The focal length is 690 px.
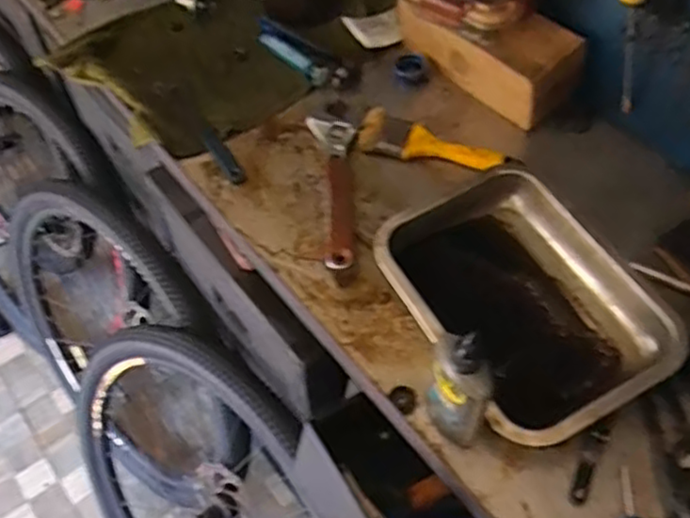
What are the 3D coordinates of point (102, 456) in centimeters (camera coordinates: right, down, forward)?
(-44.4, 36.0, 125.8)

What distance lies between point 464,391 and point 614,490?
0.161m

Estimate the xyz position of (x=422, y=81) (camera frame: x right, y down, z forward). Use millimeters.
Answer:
(92, -213, 825)

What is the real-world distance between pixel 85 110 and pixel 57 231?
0.346m

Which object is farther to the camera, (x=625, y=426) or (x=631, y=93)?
(x=631, y=93)

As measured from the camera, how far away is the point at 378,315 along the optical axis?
65.2 centimetres

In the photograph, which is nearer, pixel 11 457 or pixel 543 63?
pixel 543 63

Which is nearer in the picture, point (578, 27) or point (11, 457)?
point (578, 27)

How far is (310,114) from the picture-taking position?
81.0 cm

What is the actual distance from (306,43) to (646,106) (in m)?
0.411

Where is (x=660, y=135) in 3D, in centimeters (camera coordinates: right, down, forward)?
(33.3, -13.1, 72.8)

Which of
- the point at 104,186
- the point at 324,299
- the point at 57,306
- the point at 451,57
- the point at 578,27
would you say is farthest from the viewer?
the point at 57,306

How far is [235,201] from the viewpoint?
0.731m

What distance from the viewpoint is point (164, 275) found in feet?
3.660

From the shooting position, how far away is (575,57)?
743 mm

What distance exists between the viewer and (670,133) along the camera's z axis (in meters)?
0.715

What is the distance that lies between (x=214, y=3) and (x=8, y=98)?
0.554m

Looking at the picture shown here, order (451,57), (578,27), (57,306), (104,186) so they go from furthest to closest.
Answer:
(57,306) > (104,186) > (451,57) > (578,27)

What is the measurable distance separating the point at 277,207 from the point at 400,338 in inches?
7.91

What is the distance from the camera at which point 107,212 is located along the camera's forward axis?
1269mm

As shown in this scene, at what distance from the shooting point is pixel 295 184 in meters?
0.754

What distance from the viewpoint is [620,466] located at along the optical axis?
0.561 m

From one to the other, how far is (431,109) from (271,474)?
900 millimetres
